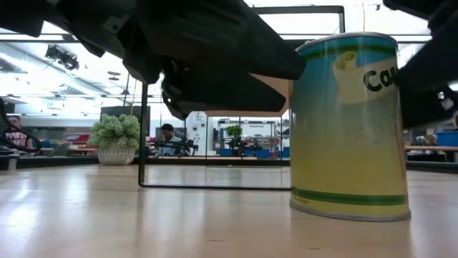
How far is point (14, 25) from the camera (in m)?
0.175
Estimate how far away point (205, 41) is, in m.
0.109
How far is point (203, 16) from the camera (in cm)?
11.9
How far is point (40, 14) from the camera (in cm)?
15.9
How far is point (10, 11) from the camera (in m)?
0.168
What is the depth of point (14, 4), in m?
0.169
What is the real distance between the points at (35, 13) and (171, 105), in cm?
11.1
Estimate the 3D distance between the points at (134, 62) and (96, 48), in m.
0.041
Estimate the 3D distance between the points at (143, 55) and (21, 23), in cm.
10.5
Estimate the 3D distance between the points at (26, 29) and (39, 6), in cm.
4.9
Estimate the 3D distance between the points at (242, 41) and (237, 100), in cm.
5.7
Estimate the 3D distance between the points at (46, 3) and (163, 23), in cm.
9.9
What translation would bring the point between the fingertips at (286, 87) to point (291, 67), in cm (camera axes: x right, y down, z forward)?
-0.4, -0.6, -2.5
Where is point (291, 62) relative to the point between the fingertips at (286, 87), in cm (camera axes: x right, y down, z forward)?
-0.3, -0.9, -2.5
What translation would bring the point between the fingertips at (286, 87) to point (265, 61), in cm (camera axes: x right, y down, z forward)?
-1.8, -0.8, -2.9
